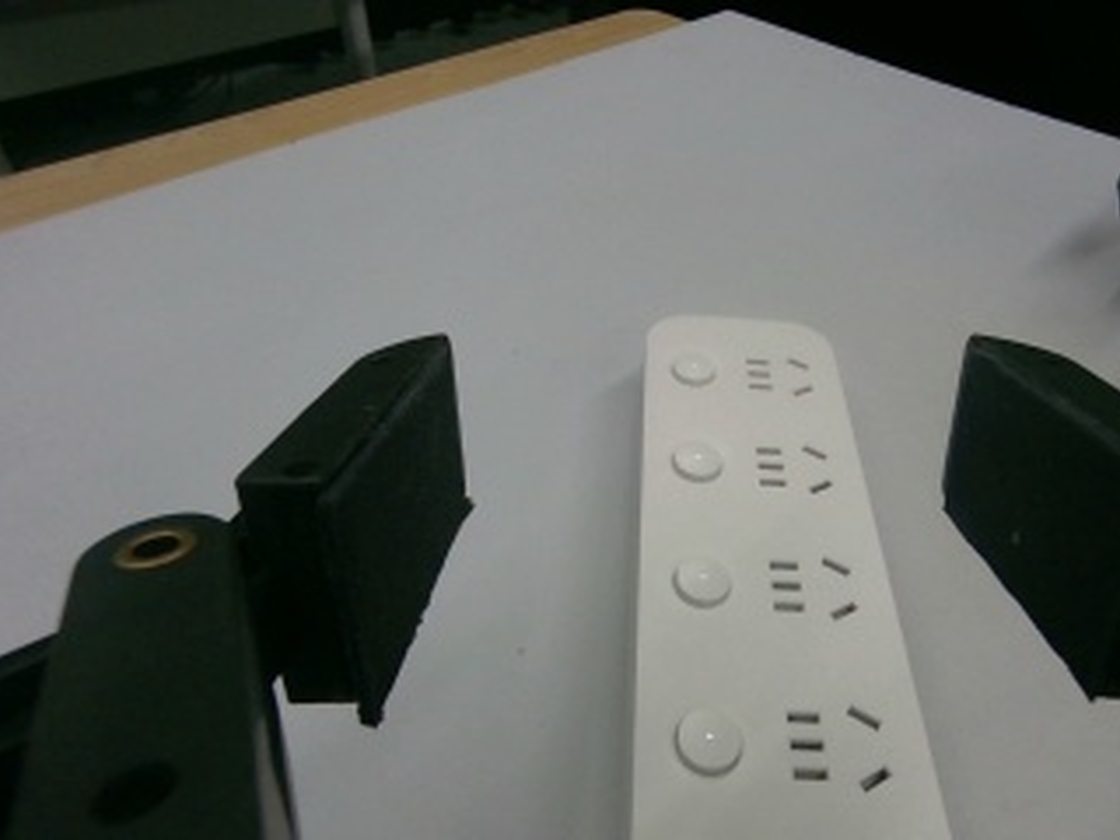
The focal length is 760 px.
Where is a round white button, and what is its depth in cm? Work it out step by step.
Pixel: (708, 733)
Edge pixels: (677, 743), (740, 743)
Size in pixels = 740 - 677 = 63 px
True size ~ 1.4 cm
Distance from the camera = focal length * true size / size in pixels = 760 * 1.4 / 63 = 16.9 cm
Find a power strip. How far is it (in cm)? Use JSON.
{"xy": [782, 736], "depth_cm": 17.3}
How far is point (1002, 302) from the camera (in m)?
0.364
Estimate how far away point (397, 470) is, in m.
0.087
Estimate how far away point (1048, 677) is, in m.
0.222
